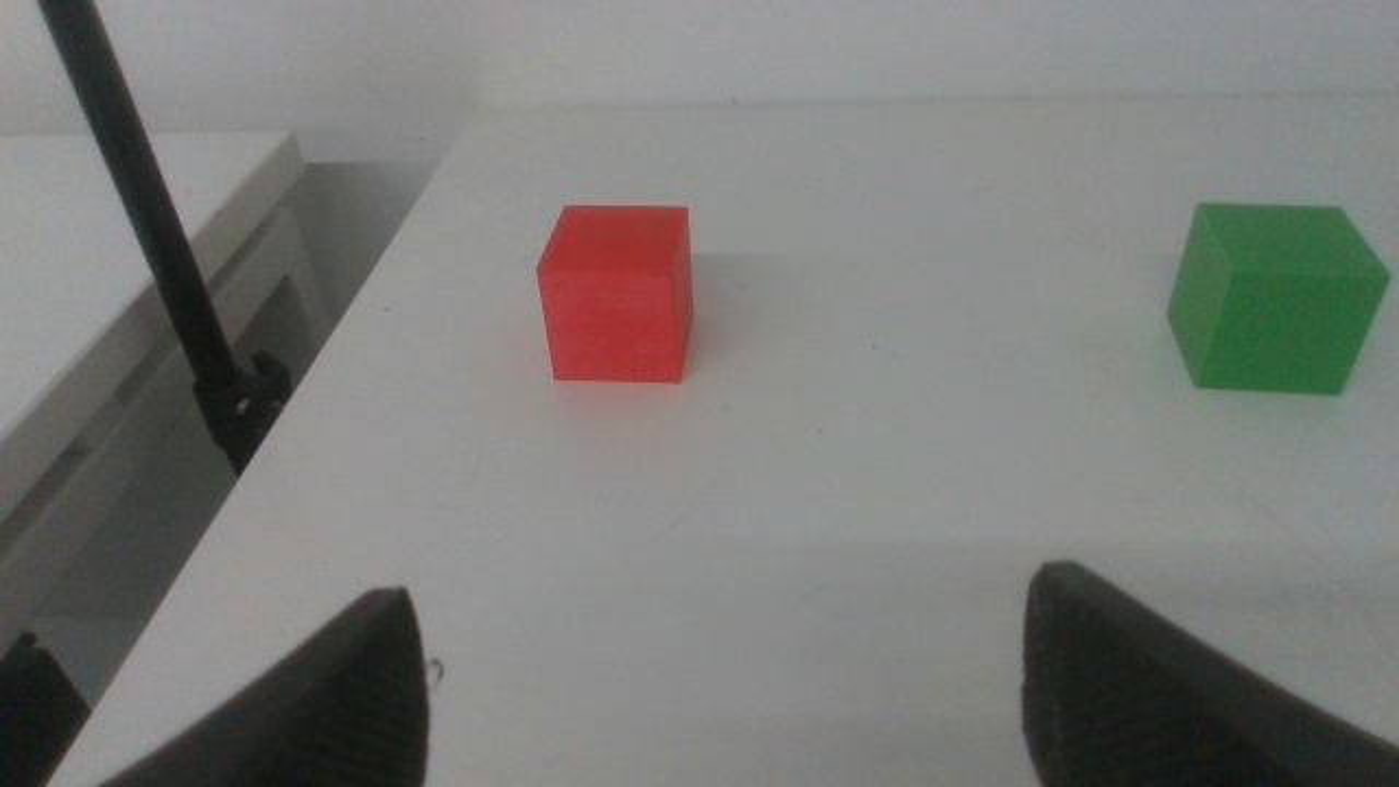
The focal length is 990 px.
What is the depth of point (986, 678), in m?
0.27
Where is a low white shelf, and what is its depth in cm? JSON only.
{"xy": [66, 241], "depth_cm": 49.7}
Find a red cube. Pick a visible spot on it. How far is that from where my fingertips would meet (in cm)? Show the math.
Where the fingertips would meet: pixel (741, 636), depth ≈ 11.9 cm
Red cube: pixel (617, 289), depth ≈ 35.4 cm
Forward = object depth − fingertip depth = 35.4 − 11.9 = 23.5 cm
Right of the fingertips ≈ -3.7 cm
Down from the fingertips ≈ -6.8 cm
Total distance = √(forward² + right² + down²) = √(23.5² + (-3.7)² + (-6.8)²) = 24.7 cm
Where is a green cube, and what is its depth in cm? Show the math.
Position in the image: (1279, 296)
Edge pixels: (1272, 390), (1284, 207)
Apparent size = √((1284 − 1272)² + (390 − 207)²) = 183 px
Real size ≈ 6.7 cm
Distance = focal length × real size / apparent size = 990 × 6.7 / 183 = 36.2 cm
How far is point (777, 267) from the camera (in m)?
0.45
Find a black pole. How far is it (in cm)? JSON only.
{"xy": [154, 243], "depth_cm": 42.9}
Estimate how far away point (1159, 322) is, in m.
0.40
